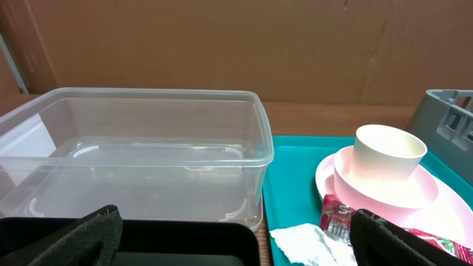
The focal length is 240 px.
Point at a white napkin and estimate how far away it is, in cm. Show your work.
Position in the image: (309, 248)
Edges: (277, 244), (346, 244)
Size in pixels = 346 − 277 = 69 px
True size ≈ 7.5 cm
Distance from the camera = focal length × true size / size in pixels = 240 × 7.5 / 69 = 26.1 cm
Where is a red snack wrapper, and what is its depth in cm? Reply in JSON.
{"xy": [337, 211], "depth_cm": 24.6}
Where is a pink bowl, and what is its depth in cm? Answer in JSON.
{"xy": [416, 195], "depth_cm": 28.2}
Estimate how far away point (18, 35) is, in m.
0.57
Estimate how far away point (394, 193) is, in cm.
27.9
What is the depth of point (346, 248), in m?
0.25
